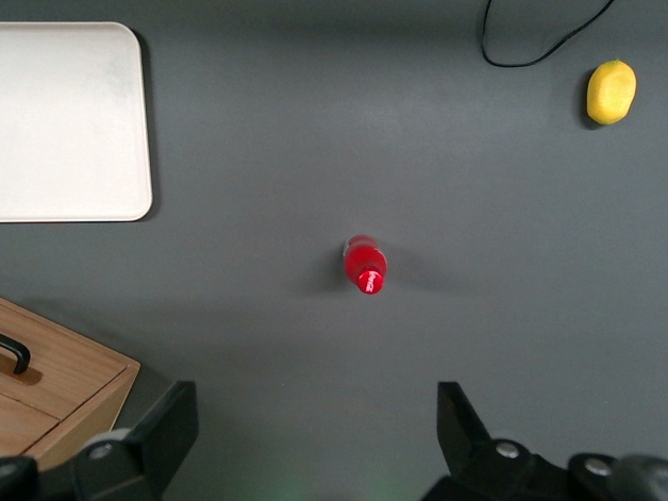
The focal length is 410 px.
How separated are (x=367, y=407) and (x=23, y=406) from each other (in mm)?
462

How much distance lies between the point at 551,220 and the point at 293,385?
476mm

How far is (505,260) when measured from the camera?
625 mm

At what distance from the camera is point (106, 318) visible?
63.3cm

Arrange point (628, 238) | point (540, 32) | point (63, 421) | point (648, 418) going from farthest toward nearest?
point (648, 418) → point (628, 238) → point (540, 32) → point (63, 421)

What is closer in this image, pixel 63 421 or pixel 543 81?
pixel 63 421

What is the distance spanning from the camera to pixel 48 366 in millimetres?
547

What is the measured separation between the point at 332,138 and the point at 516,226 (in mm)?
306

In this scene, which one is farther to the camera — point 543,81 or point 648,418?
point 648,418

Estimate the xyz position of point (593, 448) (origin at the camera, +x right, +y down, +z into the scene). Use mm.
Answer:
(440, 337, 687)

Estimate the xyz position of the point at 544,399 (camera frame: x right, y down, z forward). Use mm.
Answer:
(347, 246, 668)

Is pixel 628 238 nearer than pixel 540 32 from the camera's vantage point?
No

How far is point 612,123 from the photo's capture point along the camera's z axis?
588 mm

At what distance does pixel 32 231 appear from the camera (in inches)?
23.86

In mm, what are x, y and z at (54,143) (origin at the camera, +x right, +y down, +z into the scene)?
(-400, -154, 584)

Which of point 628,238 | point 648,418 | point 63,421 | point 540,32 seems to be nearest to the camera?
point 63,421

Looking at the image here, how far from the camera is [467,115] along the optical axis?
58.5 cm

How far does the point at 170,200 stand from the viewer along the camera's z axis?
1.975ft

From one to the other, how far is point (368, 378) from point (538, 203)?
376 mm

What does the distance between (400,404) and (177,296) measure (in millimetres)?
394

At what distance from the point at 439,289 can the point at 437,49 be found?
349 mm

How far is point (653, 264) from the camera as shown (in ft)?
2.071

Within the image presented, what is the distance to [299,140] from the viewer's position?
588mm
